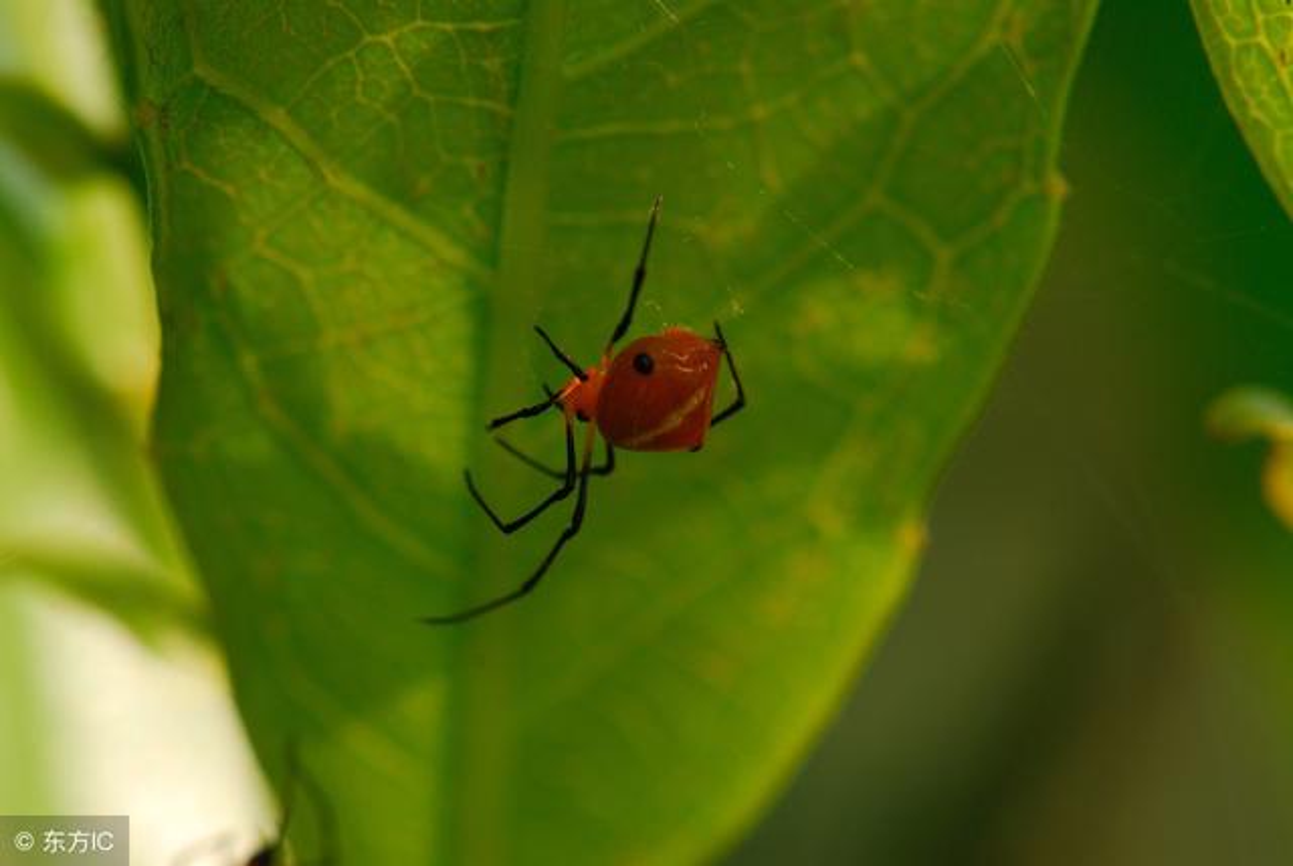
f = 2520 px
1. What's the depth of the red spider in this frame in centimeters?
approx. 7.5 centimetres
